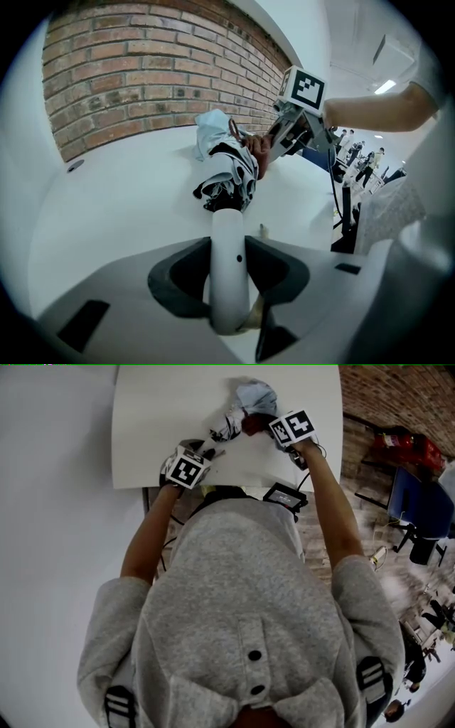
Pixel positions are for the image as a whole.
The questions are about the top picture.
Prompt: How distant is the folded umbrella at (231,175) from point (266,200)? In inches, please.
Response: 3.6 in

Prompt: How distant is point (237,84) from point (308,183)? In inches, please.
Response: 25.6 in

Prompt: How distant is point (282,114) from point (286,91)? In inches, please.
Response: 2.4 in

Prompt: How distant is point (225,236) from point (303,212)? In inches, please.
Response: 6.0 in

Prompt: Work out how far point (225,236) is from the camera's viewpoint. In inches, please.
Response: 3.9 in

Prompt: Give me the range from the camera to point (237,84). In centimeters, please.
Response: 50.0 cm

